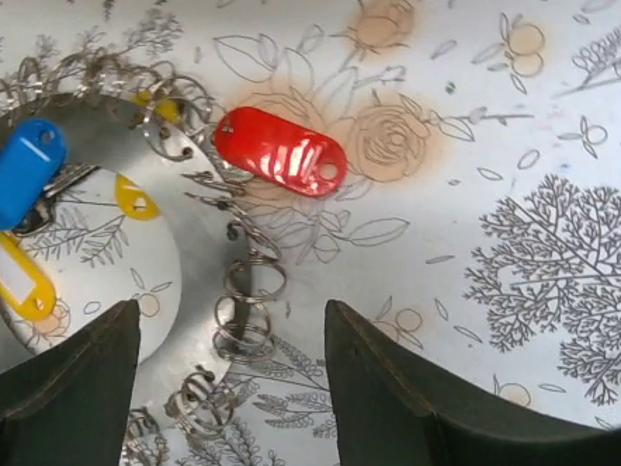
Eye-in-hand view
**Seen through the back of a slide of this image, which side holds the blue key seen at column 30, row 159, right or left?**
right

**Seen from in front of a backlit sign showing this photo, does the blue key seen at column 30, row 159 appear to the right or left of the red key seen at column 270, row 146?**
left

